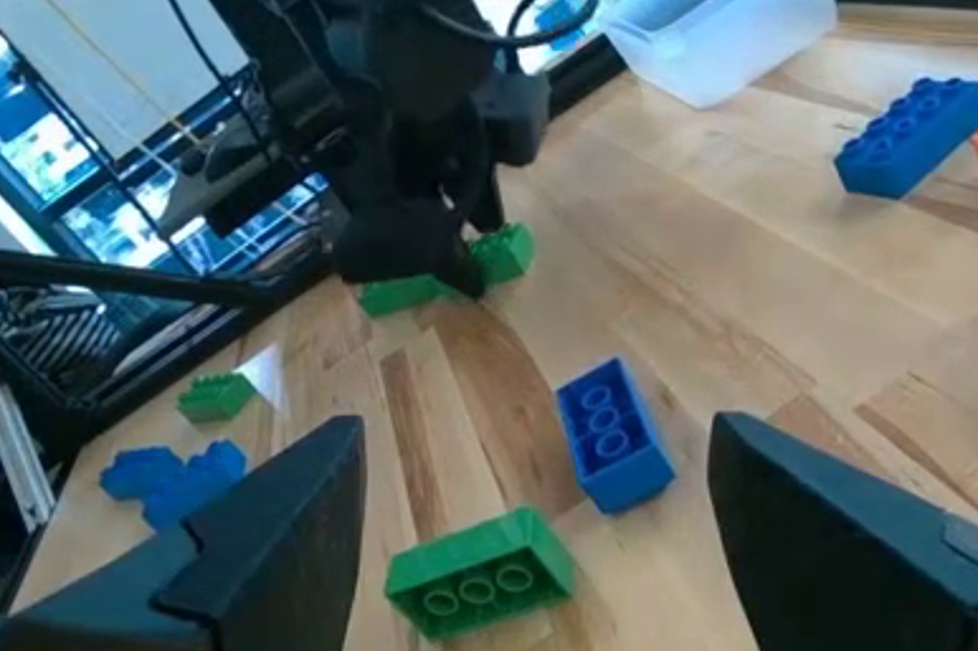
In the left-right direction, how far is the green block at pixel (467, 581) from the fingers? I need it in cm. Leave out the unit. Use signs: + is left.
+1.2
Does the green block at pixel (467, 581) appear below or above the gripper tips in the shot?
below
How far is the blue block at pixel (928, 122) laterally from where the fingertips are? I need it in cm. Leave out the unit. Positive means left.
-19.8
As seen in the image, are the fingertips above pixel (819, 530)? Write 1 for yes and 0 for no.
1
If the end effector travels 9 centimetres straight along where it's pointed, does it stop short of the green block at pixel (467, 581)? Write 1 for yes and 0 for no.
1
